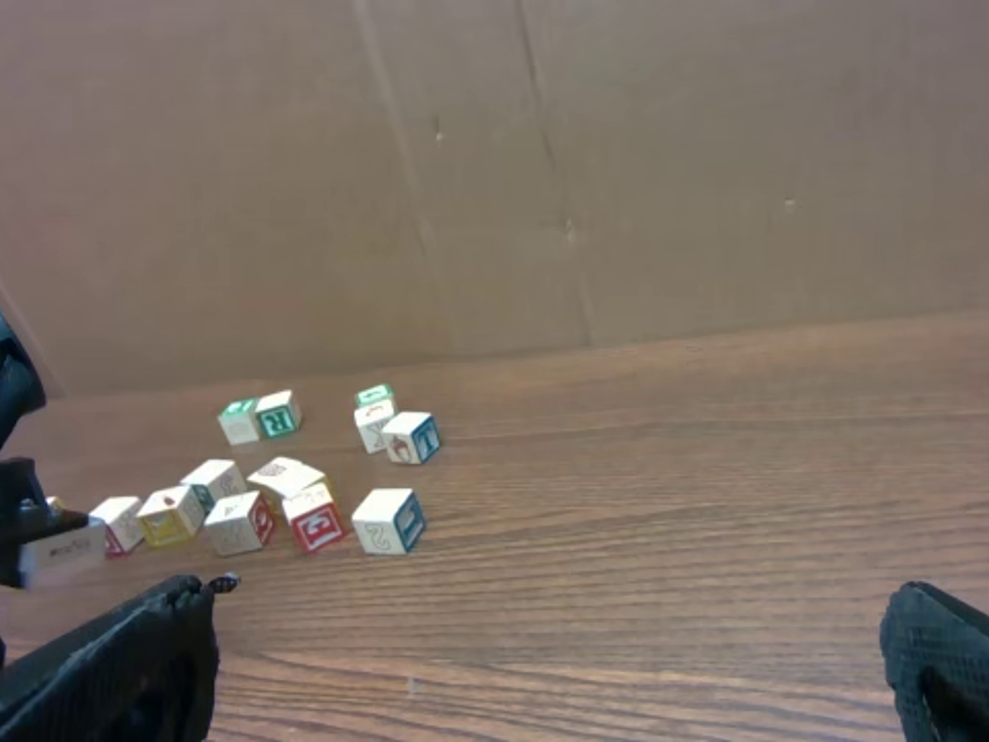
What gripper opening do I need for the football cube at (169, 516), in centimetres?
4.3
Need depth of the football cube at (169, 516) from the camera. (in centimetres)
47.9
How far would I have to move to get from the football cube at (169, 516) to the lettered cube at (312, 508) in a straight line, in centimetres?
12.6
